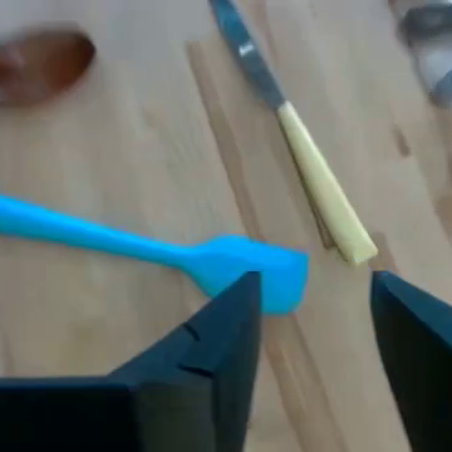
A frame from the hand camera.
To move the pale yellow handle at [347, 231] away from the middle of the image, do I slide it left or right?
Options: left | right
right
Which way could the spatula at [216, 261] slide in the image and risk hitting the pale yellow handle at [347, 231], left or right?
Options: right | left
right
